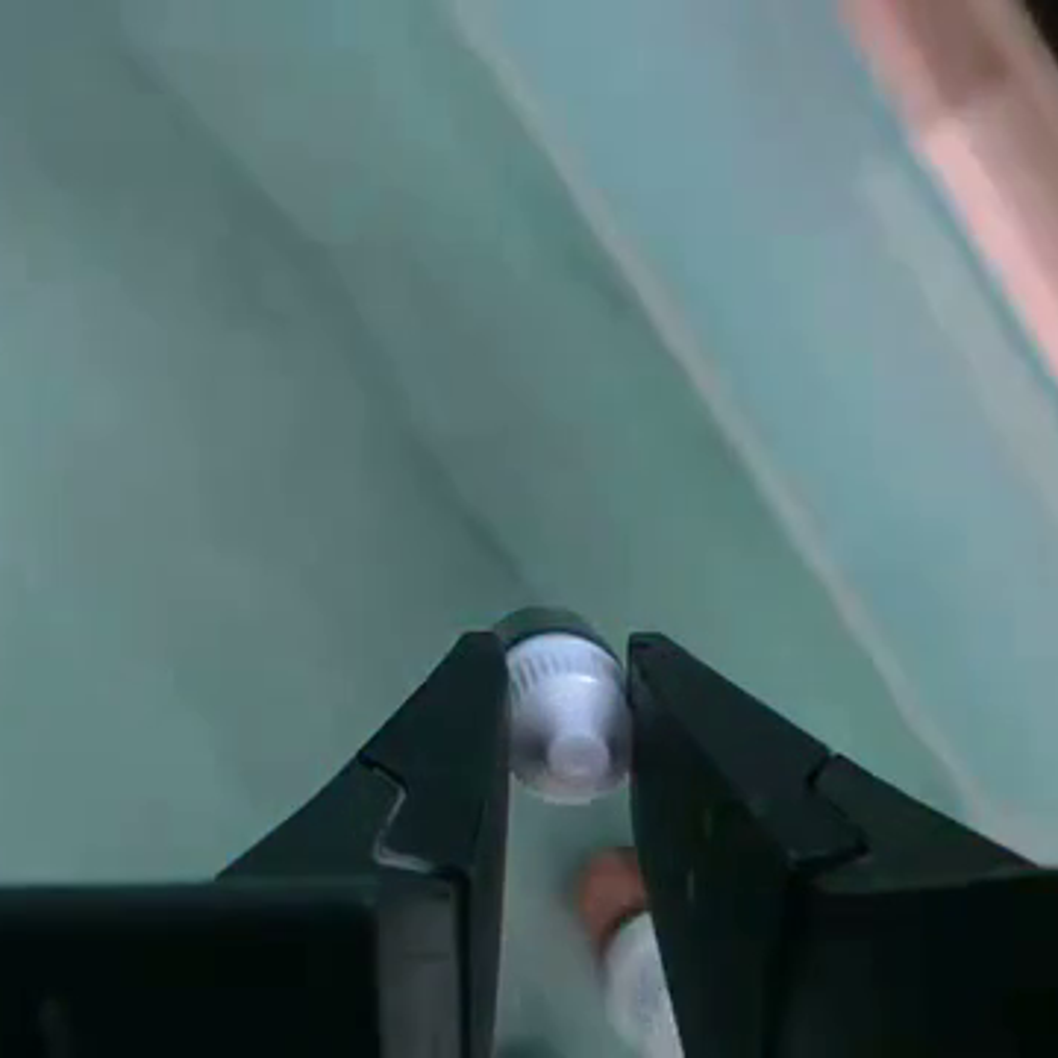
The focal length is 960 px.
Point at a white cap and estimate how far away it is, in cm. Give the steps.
Location: (571, 733)
Edge pixels: (565, 631), (574, 805)
Size in the image = sqrt((574 - 565)**2 + (805 - 631)**2) = 174 px
Actual size ~ 1.8 cm
Distance = focal length * actual size / size in the image = 960 * 1.8 / 174 = 9.9 cm
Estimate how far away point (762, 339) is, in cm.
15.8
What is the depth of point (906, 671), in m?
0.164
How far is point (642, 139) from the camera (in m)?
0.154
